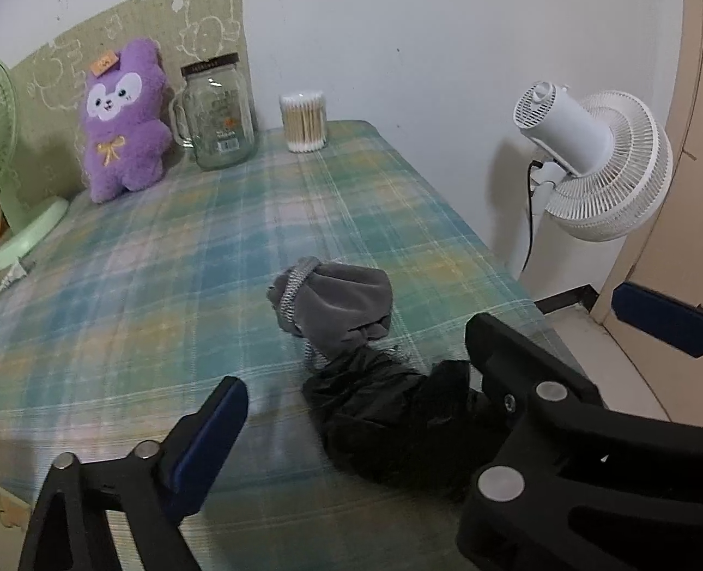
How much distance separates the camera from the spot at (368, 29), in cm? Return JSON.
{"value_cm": 39.5}

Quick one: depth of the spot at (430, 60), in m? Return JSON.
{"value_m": 0.444}

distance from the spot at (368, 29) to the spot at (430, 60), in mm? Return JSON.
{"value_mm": 116}

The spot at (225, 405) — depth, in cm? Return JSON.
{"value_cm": 9.0}

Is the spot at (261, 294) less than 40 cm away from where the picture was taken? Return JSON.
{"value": true}

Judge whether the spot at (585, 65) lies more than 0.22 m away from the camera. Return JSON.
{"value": true}

